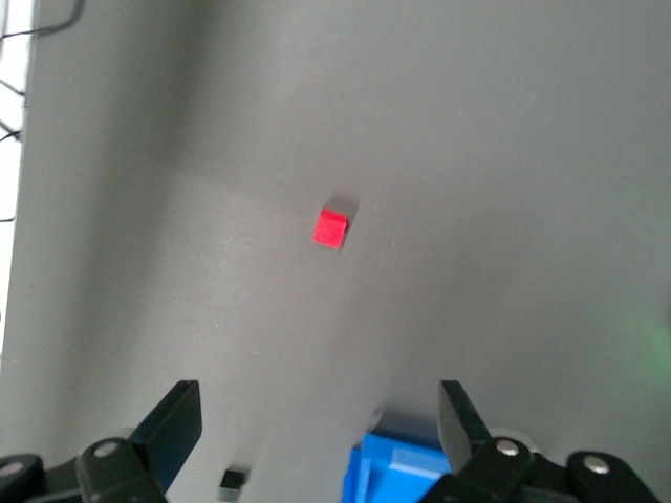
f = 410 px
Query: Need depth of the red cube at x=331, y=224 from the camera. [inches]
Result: Somewhere near 20.3 inches.
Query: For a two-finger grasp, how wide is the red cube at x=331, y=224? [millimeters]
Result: Just about 36 millimeters.
